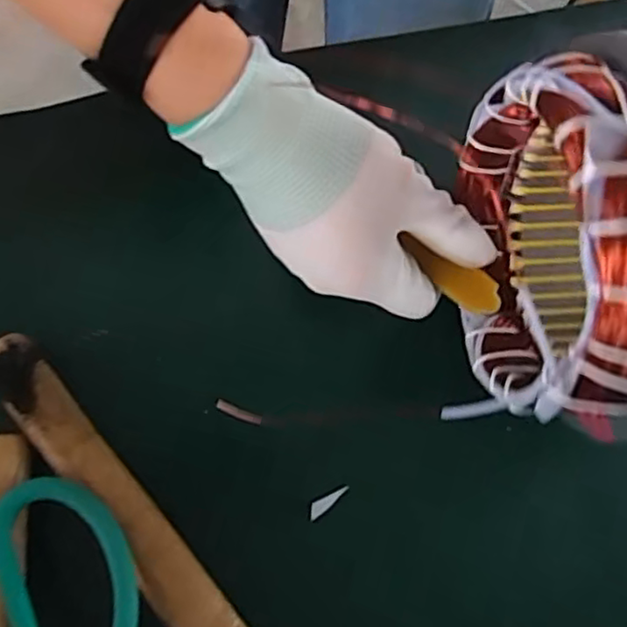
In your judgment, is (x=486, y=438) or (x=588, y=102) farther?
(x=486, y=438)

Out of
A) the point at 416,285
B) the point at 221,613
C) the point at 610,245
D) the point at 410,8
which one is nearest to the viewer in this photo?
the point at 610,245

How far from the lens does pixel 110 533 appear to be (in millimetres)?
264

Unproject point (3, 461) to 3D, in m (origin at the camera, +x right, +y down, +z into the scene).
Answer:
(-0.136, 0.064, 0.278)

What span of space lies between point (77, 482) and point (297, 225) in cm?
14.5

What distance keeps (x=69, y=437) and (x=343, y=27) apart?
0.469 metres

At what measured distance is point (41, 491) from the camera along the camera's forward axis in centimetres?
26.9

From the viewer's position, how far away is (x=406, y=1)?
0.534 m

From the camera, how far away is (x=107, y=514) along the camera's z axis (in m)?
0.269

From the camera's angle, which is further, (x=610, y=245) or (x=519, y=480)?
(x=519, y=480)

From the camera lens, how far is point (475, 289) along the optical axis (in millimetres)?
312

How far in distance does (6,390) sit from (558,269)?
262mm

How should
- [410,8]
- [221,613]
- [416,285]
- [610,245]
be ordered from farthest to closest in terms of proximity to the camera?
[410,8]
[416,285]
[221,613]
[610,245]

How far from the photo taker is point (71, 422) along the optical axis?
28.3cm

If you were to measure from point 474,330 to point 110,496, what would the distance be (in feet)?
0.595

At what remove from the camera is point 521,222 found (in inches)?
12.49

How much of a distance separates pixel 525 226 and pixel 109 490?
22.8cm

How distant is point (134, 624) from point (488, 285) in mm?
212

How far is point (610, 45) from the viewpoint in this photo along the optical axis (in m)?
0.230

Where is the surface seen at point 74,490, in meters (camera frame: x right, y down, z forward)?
(-0.101, 0.074, 0.271)

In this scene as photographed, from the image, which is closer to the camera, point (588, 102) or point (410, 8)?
point (588, 102)

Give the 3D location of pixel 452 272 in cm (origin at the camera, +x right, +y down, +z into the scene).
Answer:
(6.5, -2.0, 30.7)

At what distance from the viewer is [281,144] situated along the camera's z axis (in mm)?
254
